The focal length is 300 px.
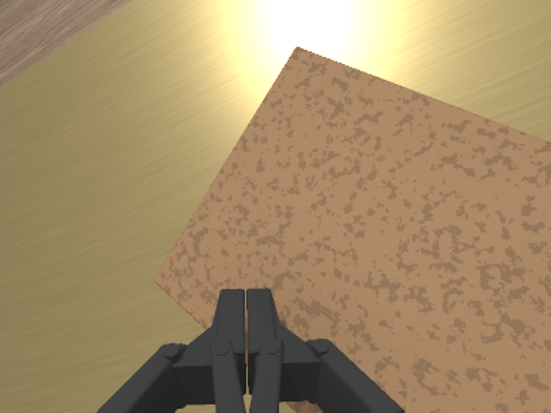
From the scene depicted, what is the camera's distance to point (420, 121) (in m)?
0.12

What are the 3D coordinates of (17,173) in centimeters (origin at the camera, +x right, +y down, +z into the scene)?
(-24.1, -3.2, 26.1)

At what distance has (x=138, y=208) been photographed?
0.22 metres

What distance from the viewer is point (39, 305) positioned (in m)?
0.23

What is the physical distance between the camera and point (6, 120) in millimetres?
275

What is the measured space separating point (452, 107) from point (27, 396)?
1.106 feet

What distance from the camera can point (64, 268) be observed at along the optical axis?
0.764 ft

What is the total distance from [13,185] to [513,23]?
1.290 ft

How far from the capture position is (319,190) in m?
0.13

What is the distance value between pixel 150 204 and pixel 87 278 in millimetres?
77

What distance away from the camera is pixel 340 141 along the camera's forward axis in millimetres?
132

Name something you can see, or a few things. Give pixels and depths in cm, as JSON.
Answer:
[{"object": "box", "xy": [420, 261], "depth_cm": 12.0}]

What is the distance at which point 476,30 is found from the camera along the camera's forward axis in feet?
0.57

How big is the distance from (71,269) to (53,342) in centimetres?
5.6

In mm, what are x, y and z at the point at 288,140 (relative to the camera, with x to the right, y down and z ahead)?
(6, -31, 139)
